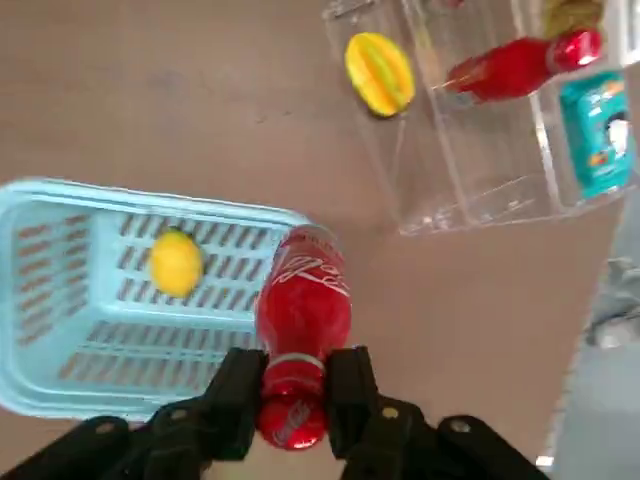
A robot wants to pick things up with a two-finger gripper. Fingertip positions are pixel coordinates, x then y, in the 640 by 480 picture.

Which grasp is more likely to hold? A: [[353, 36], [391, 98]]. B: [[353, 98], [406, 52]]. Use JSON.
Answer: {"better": "B", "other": "finger_hits_object"}

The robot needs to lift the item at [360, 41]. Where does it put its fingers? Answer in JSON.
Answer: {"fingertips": [[349, 95], [407, 51]]}

